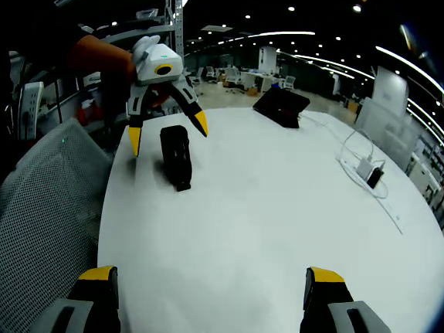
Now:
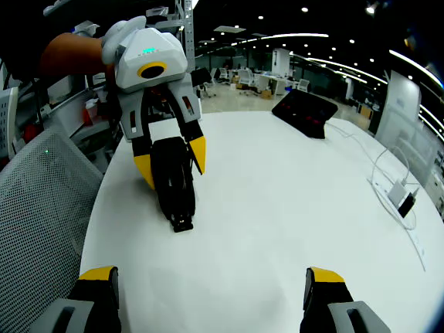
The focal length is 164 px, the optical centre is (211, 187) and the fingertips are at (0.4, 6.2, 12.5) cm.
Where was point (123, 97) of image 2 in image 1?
[134, 88]
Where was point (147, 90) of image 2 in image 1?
[151, 86]
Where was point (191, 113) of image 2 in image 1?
[190, 98]
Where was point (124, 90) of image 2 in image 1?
[142, 82]
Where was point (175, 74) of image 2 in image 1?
[177, 75]
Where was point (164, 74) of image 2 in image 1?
[170, 73]
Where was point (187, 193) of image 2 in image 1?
[186, 164]
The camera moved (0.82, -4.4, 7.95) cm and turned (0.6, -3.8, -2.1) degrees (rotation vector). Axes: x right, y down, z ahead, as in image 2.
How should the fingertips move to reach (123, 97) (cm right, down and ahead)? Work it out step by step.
In image 1: (134, 88)
Lens distortion: too large to triangulate
Depth ~ 15.8 cm
Right of the camera ~ -10.9 cm
Down from the camera ~ -11.0 cm
From the fingertips = (right, down, depth) - fingertips = (-10.9, -11.0, 15.8) - (0.4, 6.2, 12.5) = (-11.3, -17.2, 3.3) cm
Is that point where the fingertips would close? no
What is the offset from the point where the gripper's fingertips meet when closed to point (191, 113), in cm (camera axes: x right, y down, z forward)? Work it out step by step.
In image 1: (190, 98)
Lens distortion: too large to triangulate
Depth ~ 18.6 cm
Right of the camera ~ -2.5 cm
Down from the camera ~ -9.0 cm
From the fingertips = (right, down, depth) - fingertips = (-2.5, -9.0, 18.6) - (0.4, 6.2, 12.5) = (-2.9, -15.2, 6.1) cm
Is that point where the fingertips would close? no
